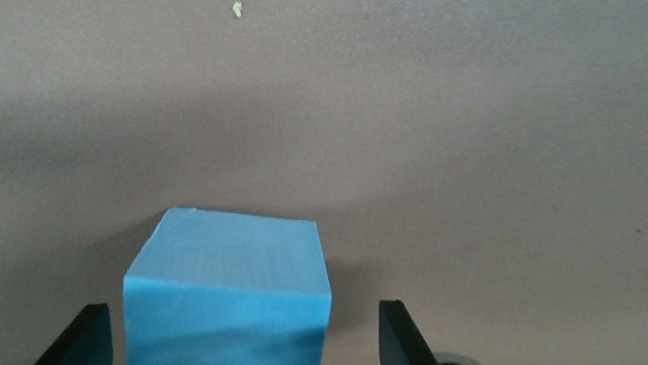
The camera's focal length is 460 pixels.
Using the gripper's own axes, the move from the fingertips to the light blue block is 0.3 centimeters to the left, 2.3 centimeters up and 3.4 centimeters back.
